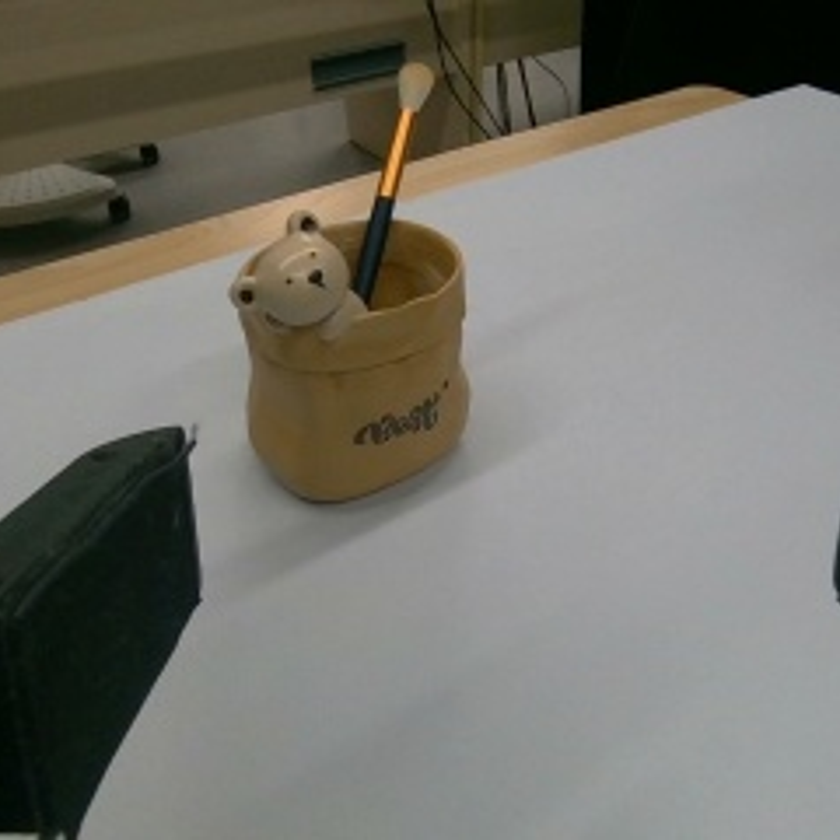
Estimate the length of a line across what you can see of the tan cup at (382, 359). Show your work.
True span ≈ 7.1 cm
Opposite edges: (252, 367), (458, 355)
Apparent span = √((458 − 252)² + (367 − 355)²) = 206 px
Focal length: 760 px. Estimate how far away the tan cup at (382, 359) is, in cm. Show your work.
Distance = focal length × true span / apparent span = 760 × 7.1 / 206 = 26.2 cm
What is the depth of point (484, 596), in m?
0.249
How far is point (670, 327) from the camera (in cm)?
36.9
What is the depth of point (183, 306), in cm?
38.7
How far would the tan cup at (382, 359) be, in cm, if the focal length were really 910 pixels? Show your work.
Distance = focal length × true span / apparent span = 910 × 7.1 / 206 = 31.4 cm
